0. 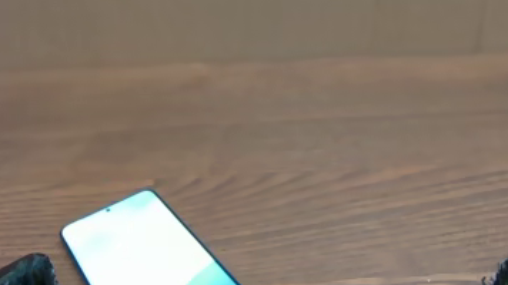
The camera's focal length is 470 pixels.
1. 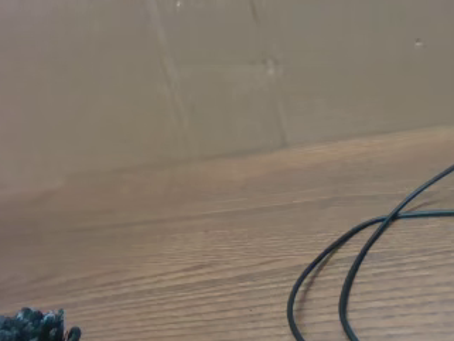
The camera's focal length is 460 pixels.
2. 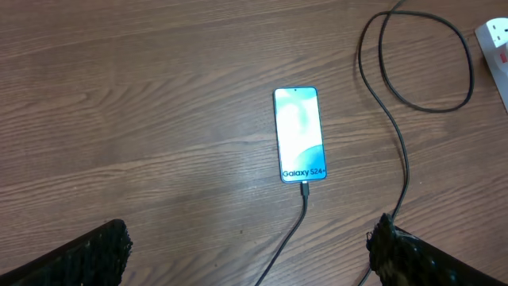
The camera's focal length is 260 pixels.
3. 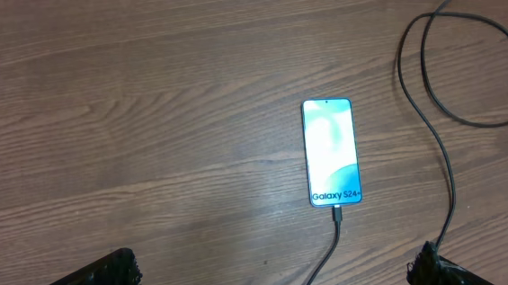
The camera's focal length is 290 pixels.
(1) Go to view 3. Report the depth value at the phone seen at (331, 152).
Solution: 426 millimeters
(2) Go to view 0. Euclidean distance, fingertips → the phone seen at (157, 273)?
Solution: 229 millimeters
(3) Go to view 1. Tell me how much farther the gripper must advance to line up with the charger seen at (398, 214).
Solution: 312 millimeters
